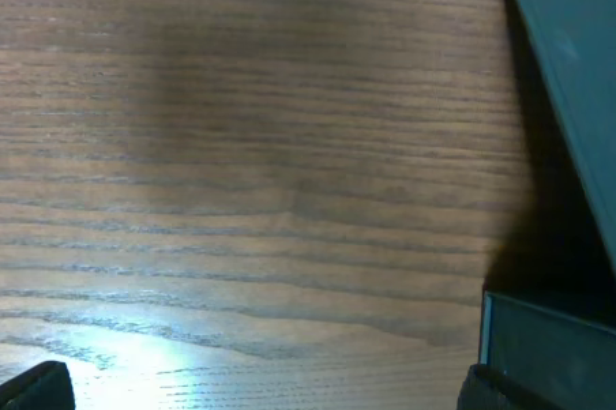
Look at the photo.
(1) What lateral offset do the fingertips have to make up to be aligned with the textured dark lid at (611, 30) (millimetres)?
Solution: Should be 161 mm to the right.
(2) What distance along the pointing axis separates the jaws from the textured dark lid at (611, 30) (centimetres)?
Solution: I'd say 15.1 cm.
